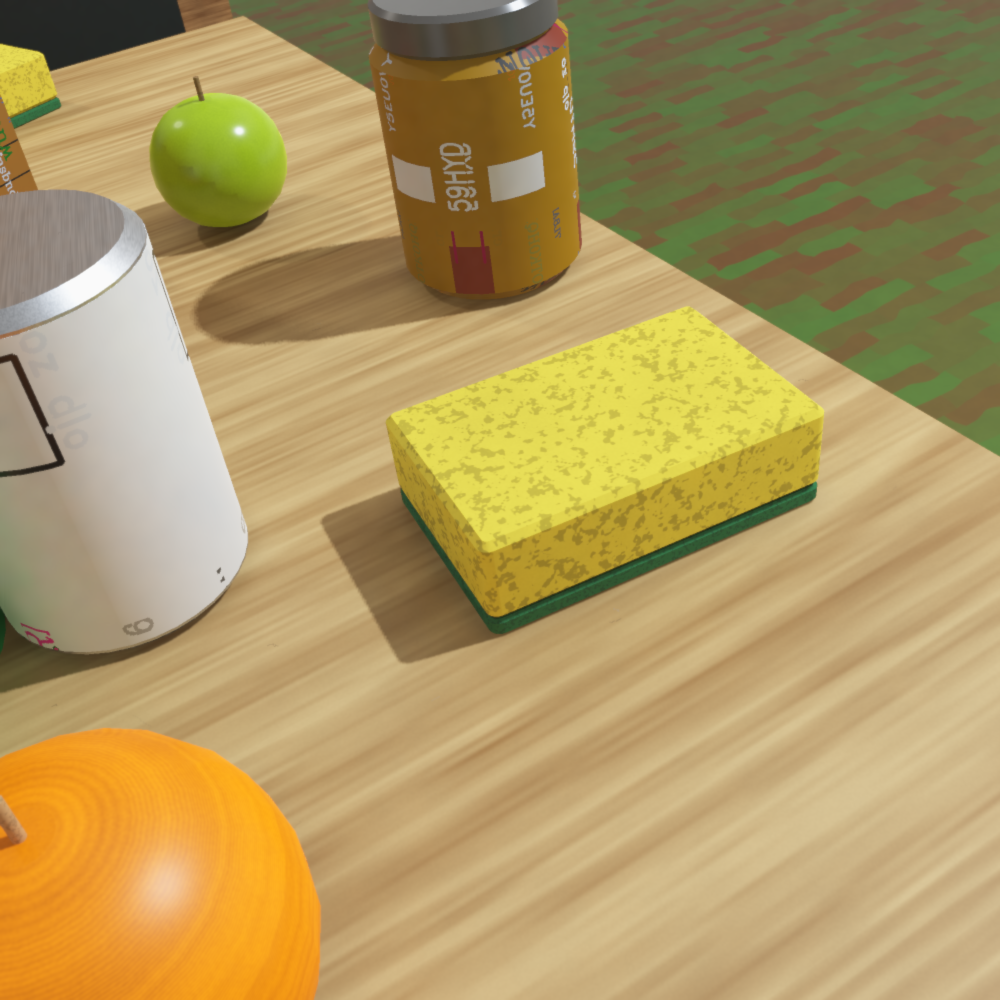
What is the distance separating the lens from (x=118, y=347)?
0.273 m

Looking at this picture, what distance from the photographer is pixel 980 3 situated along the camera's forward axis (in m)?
3.149

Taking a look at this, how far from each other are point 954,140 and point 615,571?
100.34 inches

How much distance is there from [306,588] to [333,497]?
0.135 ft

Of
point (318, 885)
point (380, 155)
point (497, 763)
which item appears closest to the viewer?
point (318, 885)

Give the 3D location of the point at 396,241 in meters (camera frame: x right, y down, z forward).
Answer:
(-0.045, -0.113, 0.496)

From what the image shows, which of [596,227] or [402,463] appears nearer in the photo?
[402,463]

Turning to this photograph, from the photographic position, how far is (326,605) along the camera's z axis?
0.329m

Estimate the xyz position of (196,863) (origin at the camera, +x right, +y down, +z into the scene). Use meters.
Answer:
(-0.050, 0.060, 0.189)

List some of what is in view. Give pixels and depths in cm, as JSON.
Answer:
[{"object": "sponge", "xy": [602, 463], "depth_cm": 31.1}, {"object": "jar", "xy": [478, 141], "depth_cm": 40.2}]

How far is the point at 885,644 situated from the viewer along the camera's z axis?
296mm

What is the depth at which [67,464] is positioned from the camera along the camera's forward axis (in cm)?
27.8

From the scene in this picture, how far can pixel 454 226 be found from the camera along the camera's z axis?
0.425 m

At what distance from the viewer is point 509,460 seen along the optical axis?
1.038ft

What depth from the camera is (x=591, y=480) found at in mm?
306

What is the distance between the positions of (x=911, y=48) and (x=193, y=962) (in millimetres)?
3241

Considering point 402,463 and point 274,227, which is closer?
point 402,463
